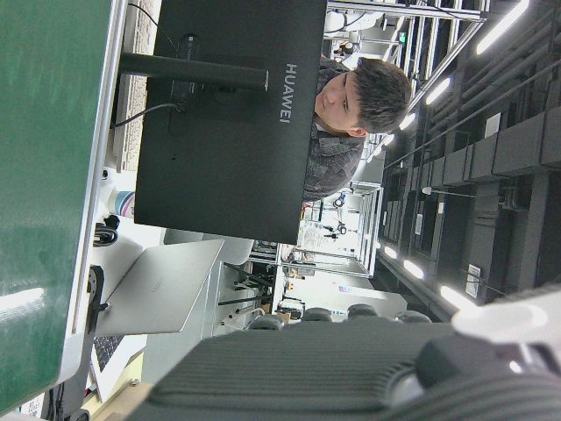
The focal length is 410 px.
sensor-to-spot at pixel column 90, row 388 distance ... 87.4 cm.
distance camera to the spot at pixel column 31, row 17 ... 23.0 cm.
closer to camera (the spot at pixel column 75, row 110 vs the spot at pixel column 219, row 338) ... The spot at pixel column 219, row 338.
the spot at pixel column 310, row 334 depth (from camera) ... 11.1 cm.
